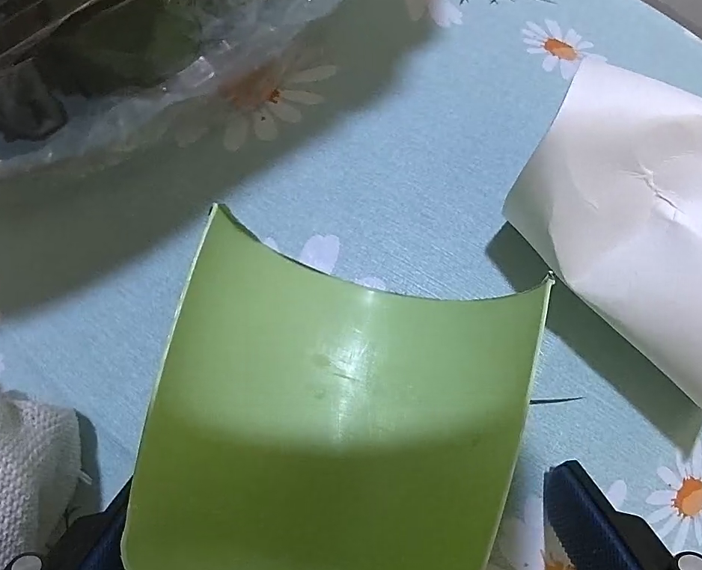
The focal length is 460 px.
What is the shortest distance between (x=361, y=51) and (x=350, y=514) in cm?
15.7

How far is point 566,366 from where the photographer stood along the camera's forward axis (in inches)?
4.63

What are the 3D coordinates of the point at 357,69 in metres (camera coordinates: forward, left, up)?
(0.158, -0.002, 0.081)

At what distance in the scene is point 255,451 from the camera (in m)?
0.093

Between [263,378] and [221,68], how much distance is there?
3.28 inches

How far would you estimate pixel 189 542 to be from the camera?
79 millimetres

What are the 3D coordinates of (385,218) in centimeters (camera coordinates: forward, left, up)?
(13.5, -1.0, 2.0)

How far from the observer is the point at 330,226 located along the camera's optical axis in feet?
0.440

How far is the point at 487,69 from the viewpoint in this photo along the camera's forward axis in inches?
6.22

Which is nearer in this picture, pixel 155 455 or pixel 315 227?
pixel 155 455

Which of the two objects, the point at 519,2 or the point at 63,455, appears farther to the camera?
the point at 519,2

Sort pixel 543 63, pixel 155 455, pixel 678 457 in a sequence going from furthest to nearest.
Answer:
pixel 543 63 → pixel 678 457 → pixel 155 455

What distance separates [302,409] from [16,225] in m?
0.135

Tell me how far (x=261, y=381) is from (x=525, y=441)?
0.070m

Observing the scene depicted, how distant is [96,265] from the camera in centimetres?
13.3

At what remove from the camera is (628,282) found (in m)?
0.094

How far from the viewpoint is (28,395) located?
0.118 metres

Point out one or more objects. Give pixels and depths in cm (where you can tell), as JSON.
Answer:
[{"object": "crushed white paper cup", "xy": [697, 264], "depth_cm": 8.4}, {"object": "clear trash bag", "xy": [68, 17]}]
